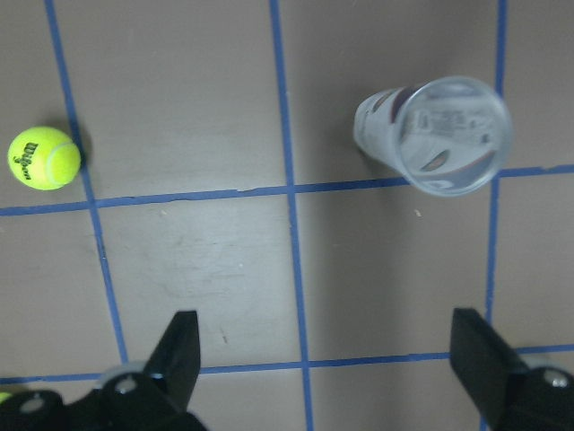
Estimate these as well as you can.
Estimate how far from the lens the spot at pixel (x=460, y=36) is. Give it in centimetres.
44.9 cm
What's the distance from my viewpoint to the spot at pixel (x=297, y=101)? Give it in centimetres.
46.7 cm
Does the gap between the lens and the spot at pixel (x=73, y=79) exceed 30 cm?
yes
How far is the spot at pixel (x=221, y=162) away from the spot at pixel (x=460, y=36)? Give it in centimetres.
29.5 cm
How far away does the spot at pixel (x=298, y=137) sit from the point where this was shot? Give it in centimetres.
47.8 cm
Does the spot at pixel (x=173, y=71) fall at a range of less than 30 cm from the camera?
no
